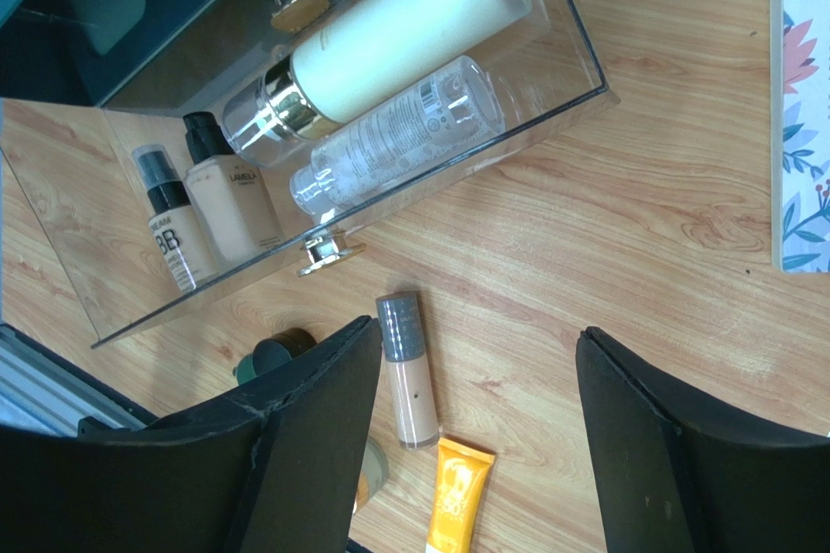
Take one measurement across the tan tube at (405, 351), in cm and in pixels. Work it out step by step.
Real span: about 11.6 cm
Endpoints: (396, 293), (420, 446)
Span in the image = sqrt((420 - 396)^2 + (446 - 293)^2) = 155 px
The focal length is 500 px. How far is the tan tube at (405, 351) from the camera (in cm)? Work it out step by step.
Depth = focal length * real span / span in the image = 500 * 11.6 / 155 = 37.4 cm
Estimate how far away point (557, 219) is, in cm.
33.0
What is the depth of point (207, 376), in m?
0.484
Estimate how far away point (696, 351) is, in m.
0.312
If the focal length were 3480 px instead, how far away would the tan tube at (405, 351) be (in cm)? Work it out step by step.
Depth = focal length * real span / span in the image = 3480 * 11.6 / 155 = 260.4 cm
